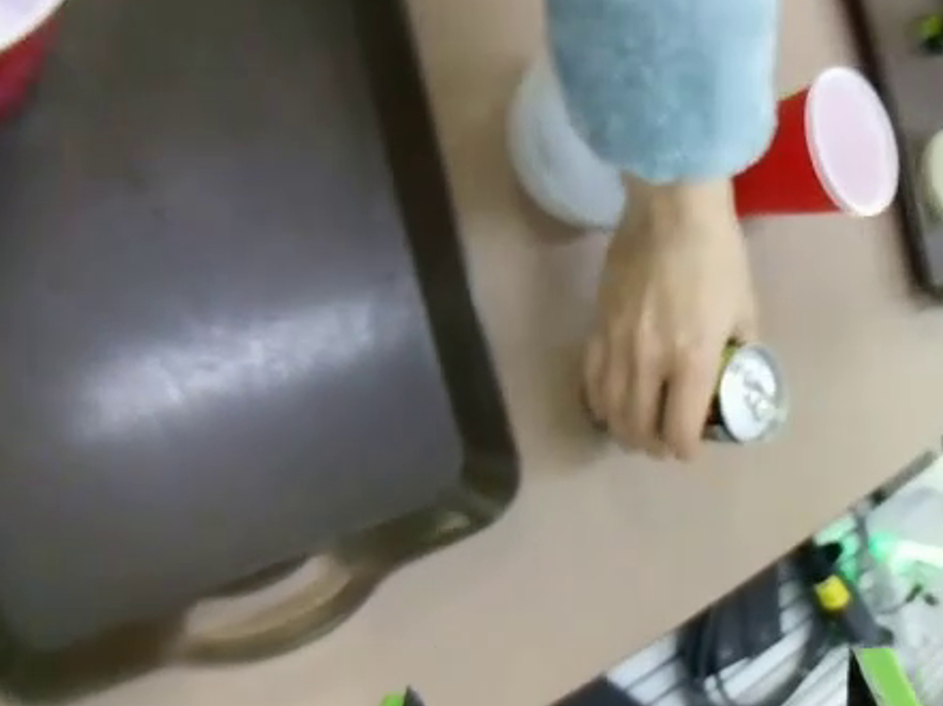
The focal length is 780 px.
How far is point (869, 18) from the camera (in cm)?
67.5
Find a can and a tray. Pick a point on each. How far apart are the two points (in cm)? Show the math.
Can: pixel (747, 411), depth ≈ 39.4 cm
Tray: pixel (210, 369), depth ≈ 33.3 cm
Difference across the image ≈ 25.9 cm
Depth difference = 39.4 - 33.3 = 6.1 cm
Total distance = √(difference across the image² + depth difference²) = √(25.9² + 6.1²) = 26.6 cm
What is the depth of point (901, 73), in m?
0.724
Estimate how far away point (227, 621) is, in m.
0.337
